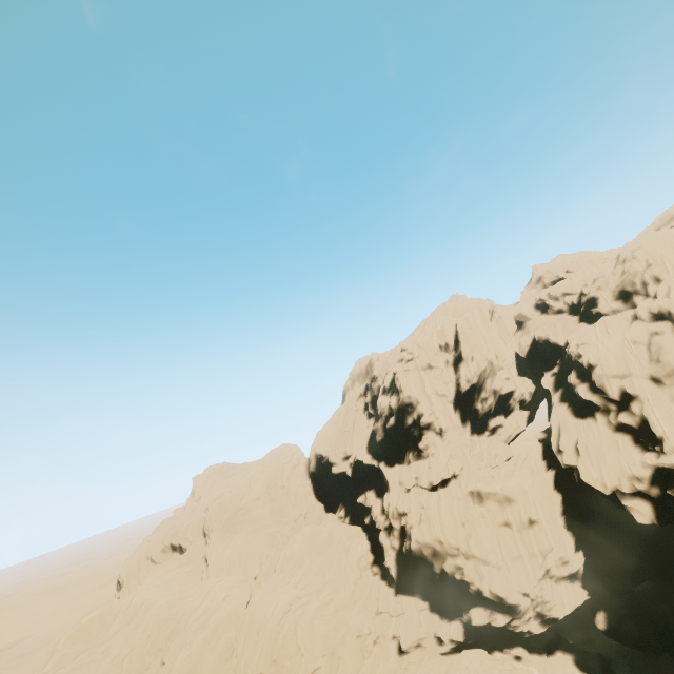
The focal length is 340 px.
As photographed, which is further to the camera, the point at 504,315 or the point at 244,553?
the point at 504,315

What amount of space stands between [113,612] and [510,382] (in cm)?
6323

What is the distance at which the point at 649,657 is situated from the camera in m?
32.6

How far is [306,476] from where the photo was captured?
68375mm

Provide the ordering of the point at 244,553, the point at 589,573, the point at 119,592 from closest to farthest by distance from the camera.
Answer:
the point at 589,573 → the point at 244,553 → the point at 119,592

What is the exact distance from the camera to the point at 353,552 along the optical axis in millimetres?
49625

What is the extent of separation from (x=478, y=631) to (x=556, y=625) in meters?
9.24

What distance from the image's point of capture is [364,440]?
60031 millimetres

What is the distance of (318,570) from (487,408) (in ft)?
112

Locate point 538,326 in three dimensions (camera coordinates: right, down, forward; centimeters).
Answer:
(3478, -173, 5812)

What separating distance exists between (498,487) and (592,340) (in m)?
23.1

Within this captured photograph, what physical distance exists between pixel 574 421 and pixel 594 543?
13.1 m

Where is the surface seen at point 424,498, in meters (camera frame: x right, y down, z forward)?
(11.04, 20.30, 42.31)

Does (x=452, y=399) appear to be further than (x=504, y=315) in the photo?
No

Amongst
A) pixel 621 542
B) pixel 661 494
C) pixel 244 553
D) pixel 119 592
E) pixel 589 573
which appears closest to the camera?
pixel 661 494

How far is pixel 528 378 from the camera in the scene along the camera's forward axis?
6178 cm

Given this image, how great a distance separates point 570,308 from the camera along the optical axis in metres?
55.2

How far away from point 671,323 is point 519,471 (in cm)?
2363

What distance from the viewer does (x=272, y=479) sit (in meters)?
67.3

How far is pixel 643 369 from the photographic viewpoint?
36.8 m

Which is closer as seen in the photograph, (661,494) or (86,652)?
(661,494)

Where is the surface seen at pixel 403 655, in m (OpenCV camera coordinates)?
(7.91, 37.69, 39.88)

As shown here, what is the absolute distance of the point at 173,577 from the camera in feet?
172
